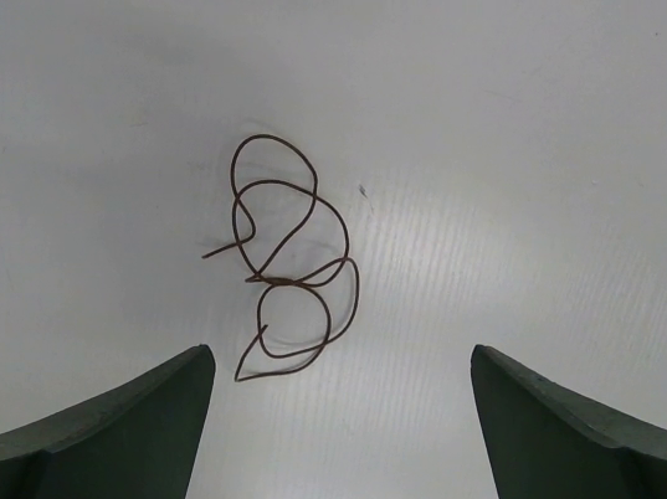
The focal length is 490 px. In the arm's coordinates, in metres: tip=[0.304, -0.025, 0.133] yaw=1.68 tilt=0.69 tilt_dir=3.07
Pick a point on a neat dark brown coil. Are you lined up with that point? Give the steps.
Neat dark brown coil: pixel (275, 281)
Spot straight below the gripper: (293, 294)
Error right in the picture: about -0.010 m
Error up in the picture: about 0.007 m
Picture right, in the arm's axes = (cos(yaw), sin(yaw)) = (cos(1.68), sin(1.68)) = (-0.109, 0.994)
Picture up, in the arm's axes = (-sin(yaw), cos(yaw)) = (-0.994, -0.109)
Move = error right * picture right + error up * picture up = -0.010 * (-0.109, 0.994) + 0.007 * (-0.994, -0.109) = (-0.006, -0.011) m
Target = tip + move = (0.304, -0.025) + (-0.006, -0.011) = (0.298, -0.036) m
Length of the move = sqrt((-0.006)^2 + (-0.011)^2) = 0.013 m
Lined up (within 0.02 m)? 0.013 < 0.02, so yes
